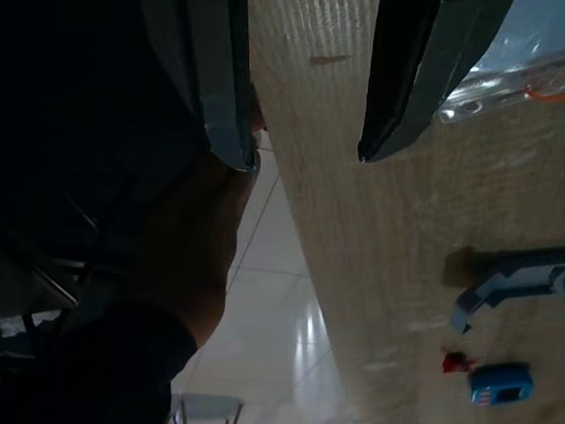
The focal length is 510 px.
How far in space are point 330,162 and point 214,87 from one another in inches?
7.62

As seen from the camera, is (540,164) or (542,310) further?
(542,310)

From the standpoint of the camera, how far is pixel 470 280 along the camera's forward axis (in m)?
0.364

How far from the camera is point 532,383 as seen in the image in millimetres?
505

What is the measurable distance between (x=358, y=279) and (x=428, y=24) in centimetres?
30.5

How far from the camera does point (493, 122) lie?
0.805ft

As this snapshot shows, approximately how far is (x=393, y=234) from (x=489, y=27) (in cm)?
25.6

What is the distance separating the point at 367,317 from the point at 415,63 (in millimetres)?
359

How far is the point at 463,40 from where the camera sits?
0.072 m

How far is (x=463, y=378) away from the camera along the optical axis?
20.93 inches

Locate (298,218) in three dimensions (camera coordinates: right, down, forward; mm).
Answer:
(10, 4, 307)

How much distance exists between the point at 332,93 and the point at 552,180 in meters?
0.140

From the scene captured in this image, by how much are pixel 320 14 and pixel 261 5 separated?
2.3cm

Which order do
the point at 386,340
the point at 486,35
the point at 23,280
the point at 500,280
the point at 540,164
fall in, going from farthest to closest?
the point at 23,280 → the point at 386,340 → the point at 500,280 → the point at 540,164 → the point at 486,35

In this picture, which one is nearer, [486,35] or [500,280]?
[486,35]

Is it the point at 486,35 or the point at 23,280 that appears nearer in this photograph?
the point at 486,35

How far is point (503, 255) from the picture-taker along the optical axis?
1.109 ft

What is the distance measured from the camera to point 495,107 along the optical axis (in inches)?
9.34

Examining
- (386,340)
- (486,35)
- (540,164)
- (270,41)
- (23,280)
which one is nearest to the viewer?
(486,35)

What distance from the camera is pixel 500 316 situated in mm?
413

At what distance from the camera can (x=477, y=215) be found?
30.4cm

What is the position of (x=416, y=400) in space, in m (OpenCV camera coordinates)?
(0.157, 0.220, 0.587)

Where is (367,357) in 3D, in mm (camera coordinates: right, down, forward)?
(81, 139, 480)
